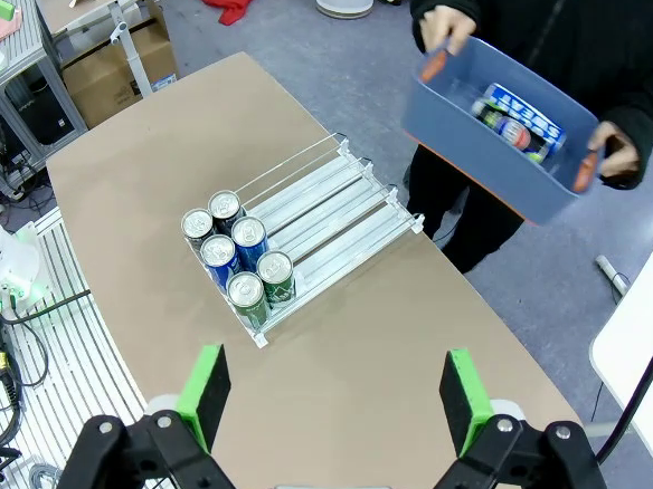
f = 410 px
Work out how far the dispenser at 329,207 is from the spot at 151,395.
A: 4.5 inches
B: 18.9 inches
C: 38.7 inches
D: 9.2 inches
B

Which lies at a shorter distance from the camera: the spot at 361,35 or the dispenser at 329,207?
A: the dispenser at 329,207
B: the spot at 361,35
A

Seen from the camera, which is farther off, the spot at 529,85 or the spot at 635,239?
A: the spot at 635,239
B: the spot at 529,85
A

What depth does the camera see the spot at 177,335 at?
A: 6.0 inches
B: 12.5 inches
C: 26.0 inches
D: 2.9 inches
C

